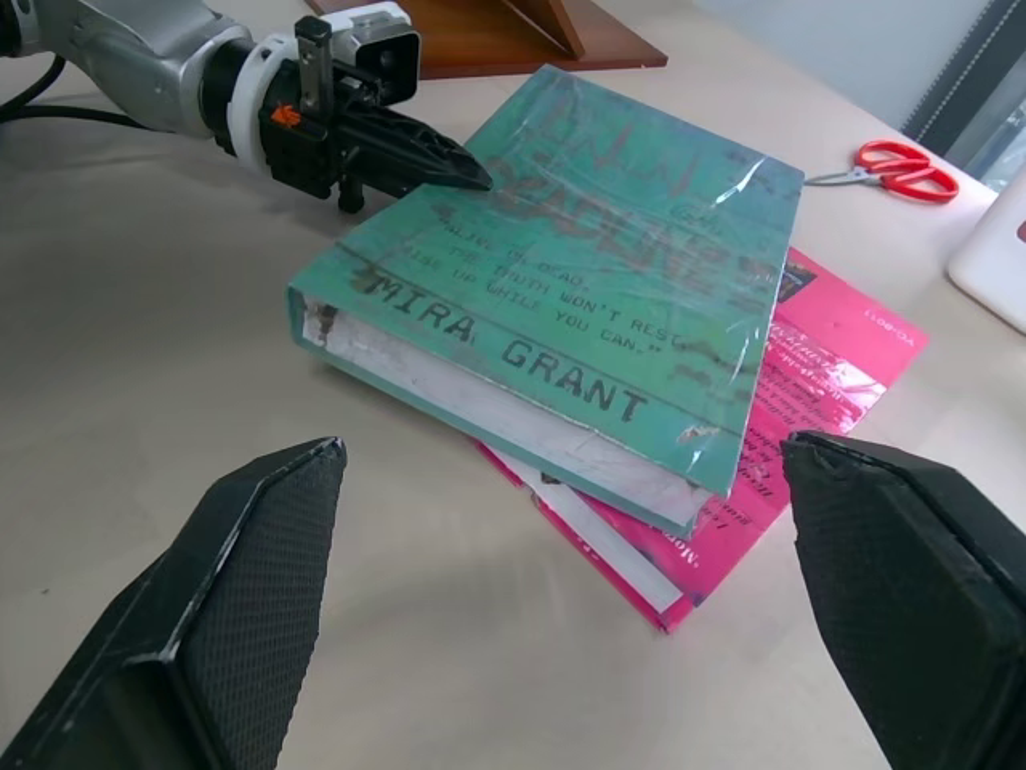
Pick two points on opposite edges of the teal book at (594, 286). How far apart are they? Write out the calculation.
Actual span ≈ 16.0 cm
Opposite edges: (404, 199), (760, 362)
Span in the image = √((760 − 404)² + (362 − 199)²) = 392 px
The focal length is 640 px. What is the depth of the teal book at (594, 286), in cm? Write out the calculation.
Distance from the camera = focal length × actual span ÷ span in the image = 640 × 16.0 ÷ 392 = 26.1 cm
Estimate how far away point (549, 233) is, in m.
0.275
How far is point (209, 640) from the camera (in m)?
0.060
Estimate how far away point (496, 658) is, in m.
0.202
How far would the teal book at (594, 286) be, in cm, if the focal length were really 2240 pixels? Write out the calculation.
Distance from the camera = focal length × actual span ÷ span in the image = 2240 × 16.0 ÷ 392 = 91.4 cm
